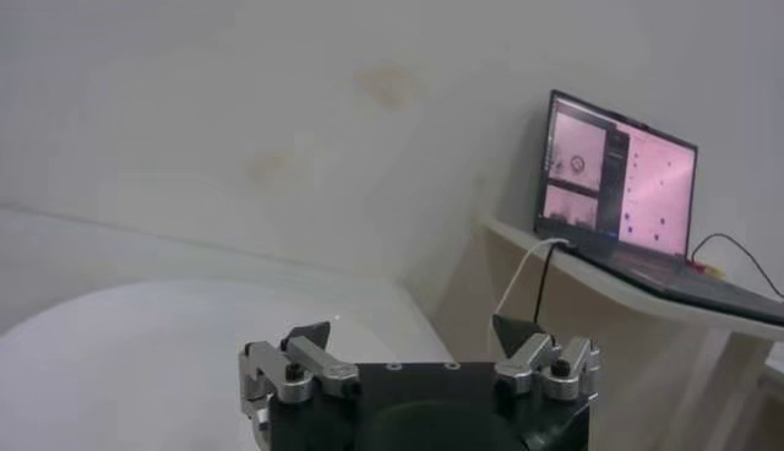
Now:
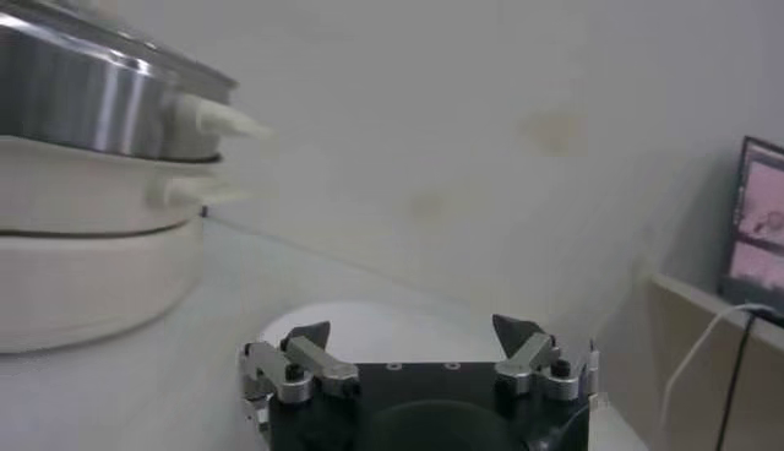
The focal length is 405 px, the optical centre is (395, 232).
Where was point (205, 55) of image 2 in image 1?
out of view
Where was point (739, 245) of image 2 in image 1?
[549, 188]
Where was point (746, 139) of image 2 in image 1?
[553, 92]
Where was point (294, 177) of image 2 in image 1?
[98, 147]
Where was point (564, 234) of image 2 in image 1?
[405, 190]
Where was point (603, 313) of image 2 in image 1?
[448, 261]
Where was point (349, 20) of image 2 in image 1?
out of view
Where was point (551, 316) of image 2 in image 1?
[401, 270]
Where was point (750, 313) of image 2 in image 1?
[551, 245]
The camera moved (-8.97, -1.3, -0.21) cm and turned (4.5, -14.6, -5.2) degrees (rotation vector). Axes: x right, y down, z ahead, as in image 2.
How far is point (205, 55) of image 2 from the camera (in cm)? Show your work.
Same point in image 1: out of view, so can't triangulate
Depth by eye ≈ 64.7 cm
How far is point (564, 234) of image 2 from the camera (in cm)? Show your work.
Same point in image 1: (405, 190)
Lens distortion: small
Without the rotation = (405, 190) rotated by (-4.5, 14.6, 5.2) degrees = (513, 227)
Shift in x = 513 − 564 = -51 px
Pixels from centre = 513 − 395 = 118 px
Depth = (focal length × move right − pixels from centre × move ahead) / shift = (405 × (-8.97) − 118 × (-0.21)) / (-51) = (-3632.85 − (-24.78)) / (-51) = -3608.07 / (-51) = 70.7 cm
